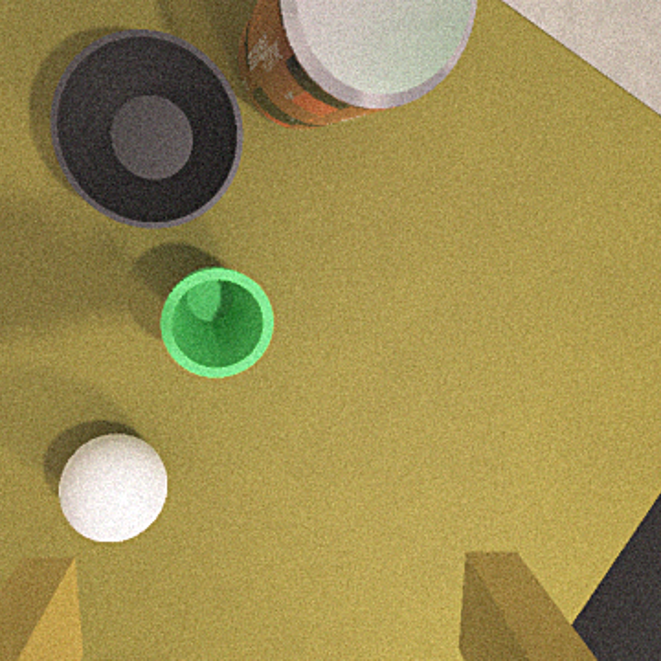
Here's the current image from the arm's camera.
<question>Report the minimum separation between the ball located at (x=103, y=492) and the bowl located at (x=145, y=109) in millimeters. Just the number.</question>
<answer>115</answer>
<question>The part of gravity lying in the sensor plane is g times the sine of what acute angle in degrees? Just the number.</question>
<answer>23</answer>
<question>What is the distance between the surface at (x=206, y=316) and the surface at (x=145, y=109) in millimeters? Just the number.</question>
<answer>112</answer>
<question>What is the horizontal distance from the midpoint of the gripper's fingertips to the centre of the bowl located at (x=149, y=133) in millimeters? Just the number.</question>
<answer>97</answer>
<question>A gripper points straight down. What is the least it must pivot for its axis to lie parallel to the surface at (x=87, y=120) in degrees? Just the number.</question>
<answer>28</answer>
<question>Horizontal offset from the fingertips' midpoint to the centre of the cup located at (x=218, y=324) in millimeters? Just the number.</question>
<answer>10</answer>
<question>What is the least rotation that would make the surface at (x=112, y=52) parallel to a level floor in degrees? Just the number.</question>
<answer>71</answer>
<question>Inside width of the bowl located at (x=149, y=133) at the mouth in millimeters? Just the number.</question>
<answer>77</answer>
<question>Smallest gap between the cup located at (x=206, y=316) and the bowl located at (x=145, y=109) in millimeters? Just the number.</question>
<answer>23</answer>
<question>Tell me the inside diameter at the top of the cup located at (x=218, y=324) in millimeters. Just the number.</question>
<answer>43</answer>
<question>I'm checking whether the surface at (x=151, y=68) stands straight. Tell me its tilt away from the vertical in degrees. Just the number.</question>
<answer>28</answer>
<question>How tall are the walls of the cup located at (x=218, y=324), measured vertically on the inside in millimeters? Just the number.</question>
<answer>54</answer>
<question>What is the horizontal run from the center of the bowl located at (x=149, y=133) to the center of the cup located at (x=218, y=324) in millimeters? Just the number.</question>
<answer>89</answer>
